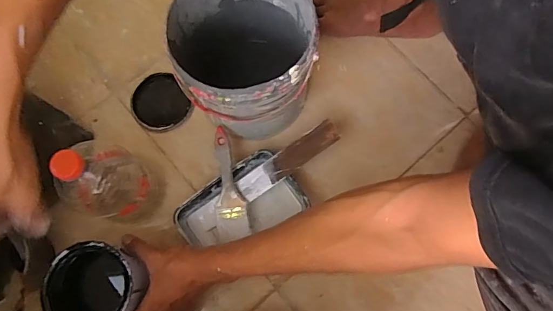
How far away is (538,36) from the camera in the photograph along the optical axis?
26.7 cm

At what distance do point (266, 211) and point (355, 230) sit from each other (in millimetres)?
261

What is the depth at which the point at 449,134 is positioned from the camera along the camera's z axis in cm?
63.1

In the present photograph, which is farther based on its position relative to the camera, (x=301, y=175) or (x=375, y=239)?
(x=301, y=175)

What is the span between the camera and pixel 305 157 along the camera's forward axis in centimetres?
57.1

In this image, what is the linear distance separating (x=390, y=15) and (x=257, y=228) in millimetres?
347

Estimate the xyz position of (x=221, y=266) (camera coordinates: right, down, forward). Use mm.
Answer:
(-61, 123, 450)

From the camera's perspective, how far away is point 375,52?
663 mm

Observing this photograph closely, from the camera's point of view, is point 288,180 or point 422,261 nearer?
point 422,261

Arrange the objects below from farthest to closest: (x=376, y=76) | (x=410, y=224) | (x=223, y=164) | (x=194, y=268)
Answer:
(x=376, y=76), (x=223, y=164), (x=194, y=268), (x=410, y=224)

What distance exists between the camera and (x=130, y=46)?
0.678m

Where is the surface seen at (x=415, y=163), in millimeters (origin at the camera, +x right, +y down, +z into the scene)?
(216, 12, 623)

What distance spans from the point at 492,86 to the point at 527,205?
0.148 m

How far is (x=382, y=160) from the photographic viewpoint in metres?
0.624

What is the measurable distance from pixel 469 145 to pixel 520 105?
0.984ft

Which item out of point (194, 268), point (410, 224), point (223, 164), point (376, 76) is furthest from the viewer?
point (376, 76)

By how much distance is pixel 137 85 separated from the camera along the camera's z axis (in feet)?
2.194

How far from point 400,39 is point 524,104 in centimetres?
38.0

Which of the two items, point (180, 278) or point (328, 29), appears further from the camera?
point (328, 29)

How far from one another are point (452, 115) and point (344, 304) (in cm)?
33.6

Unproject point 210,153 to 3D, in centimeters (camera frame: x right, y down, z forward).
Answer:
(-10.3, -0.3, 63.5)

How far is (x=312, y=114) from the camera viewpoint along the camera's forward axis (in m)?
0.646

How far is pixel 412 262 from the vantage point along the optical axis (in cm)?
33.8
